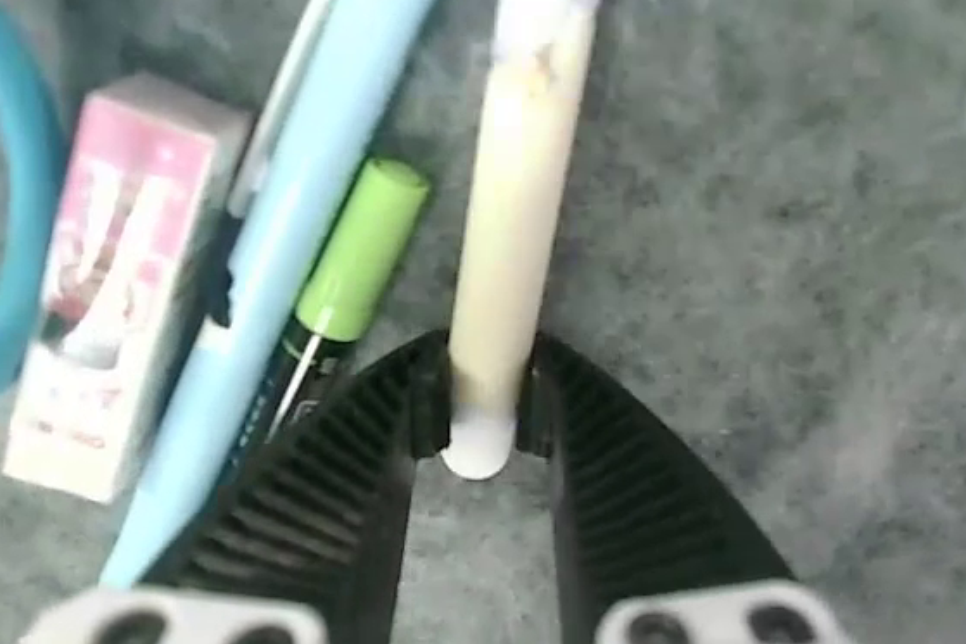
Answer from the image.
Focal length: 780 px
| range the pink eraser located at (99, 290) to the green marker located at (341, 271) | 3.0 centimetres |
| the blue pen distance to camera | 10.1 centimetres |
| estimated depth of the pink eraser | 9.9 centimetres |
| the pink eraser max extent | 6.0 centimetres |
